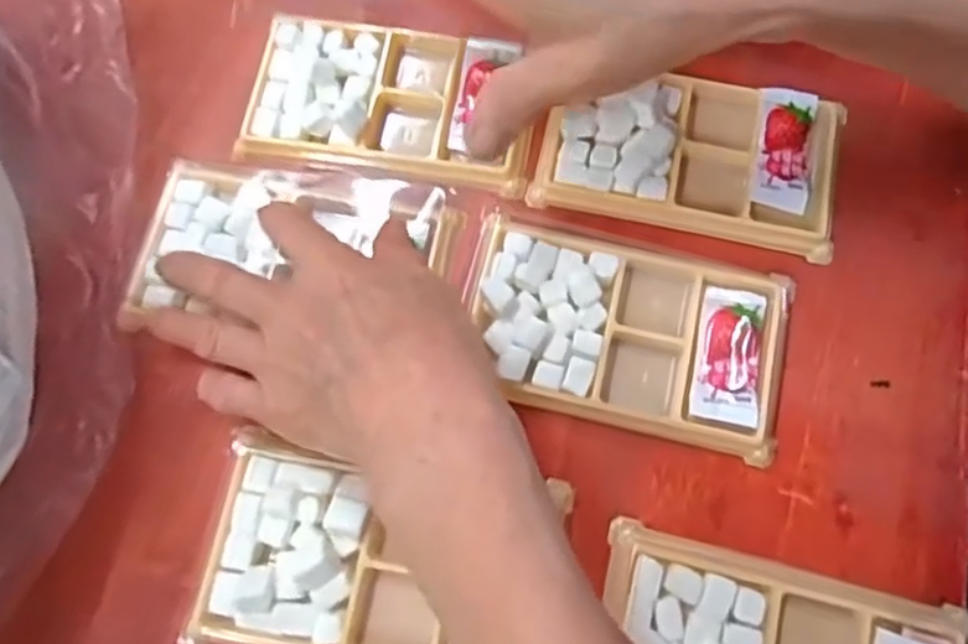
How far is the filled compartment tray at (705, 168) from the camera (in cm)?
34.6
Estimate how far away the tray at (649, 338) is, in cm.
32.2
